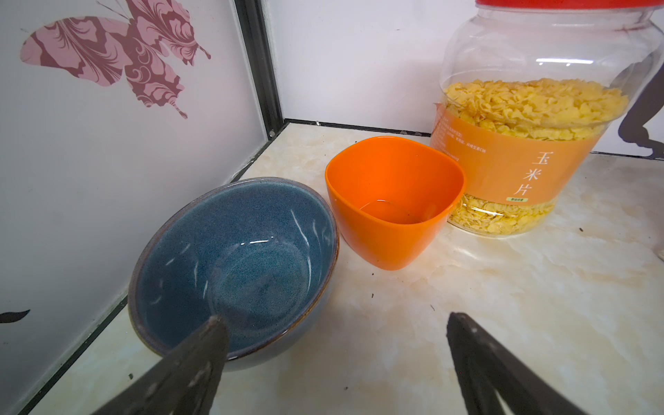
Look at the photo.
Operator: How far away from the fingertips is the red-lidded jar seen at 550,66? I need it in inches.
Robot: 8.1 in
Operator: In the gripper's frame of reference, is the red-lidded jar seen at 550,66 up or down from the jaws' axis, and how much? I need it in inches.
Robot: 3.6 in up
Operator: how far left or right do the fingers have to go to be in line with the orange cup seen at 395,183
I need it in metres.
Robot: 0.071 m to the right
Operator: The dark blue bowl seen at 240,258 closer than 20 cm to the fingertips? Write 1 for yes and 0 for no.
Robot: 1
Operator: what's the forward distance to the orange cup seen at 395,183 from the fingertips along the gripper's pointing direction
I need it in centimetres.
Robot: 18.3 cm
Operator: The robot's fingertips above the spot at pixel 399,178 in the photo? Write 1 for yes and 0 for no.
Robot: 0
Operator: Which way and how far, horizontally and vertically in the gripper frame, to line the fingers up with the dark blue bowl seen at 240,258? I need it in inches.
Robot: 3.4 in to the left; 2.2 in down
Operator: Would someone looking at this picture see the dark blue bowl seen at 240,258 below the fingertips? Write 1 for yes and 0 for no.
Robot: 0
